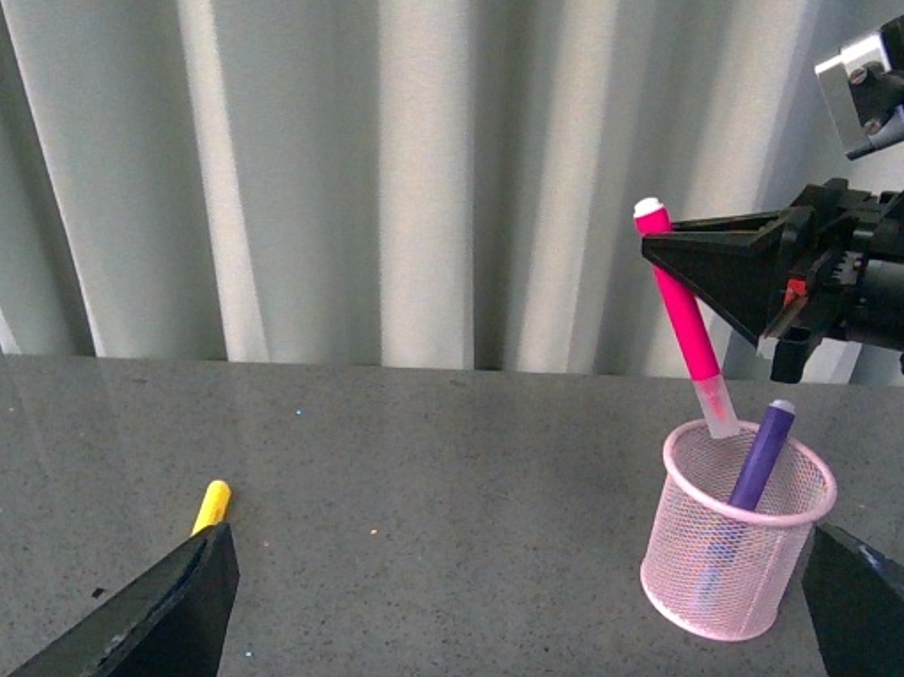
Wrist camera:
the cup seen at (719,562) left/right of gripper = right
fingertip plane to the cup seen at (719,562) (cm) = 20.4
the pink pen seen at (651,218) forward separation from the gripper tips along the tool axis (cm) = 22.3
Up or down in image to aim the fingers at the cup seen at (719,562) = down
